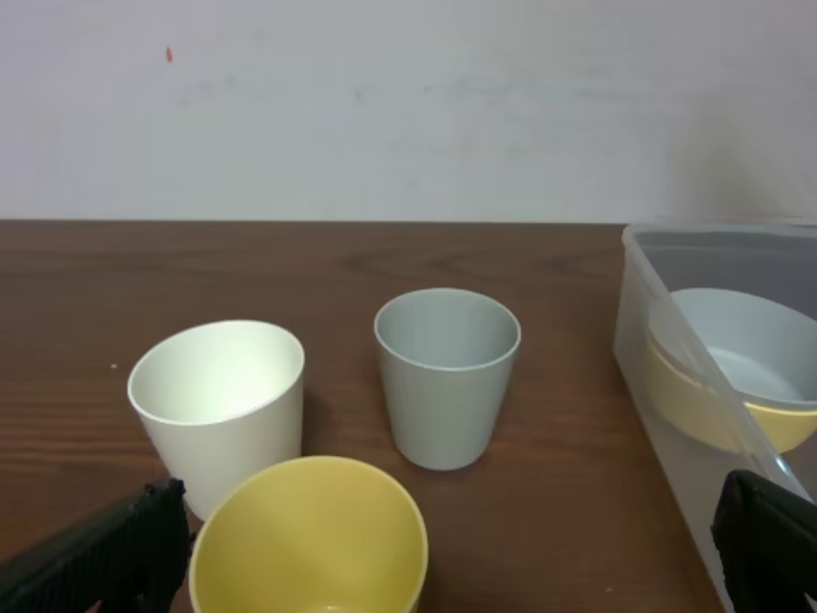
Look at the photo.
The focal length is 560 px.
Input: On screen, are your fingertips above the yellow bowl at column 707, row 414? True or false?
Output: False
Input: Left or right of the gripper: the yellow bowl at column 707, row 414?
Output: right
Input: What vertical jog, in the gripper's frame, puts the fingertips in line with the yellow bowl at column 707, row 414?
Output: Down: 7.9 centimeters
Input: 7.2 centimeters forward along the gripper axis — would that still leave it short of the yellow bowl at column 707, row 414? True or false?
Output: True
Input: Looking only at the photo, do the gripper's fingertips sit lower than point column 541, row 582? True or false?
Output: False
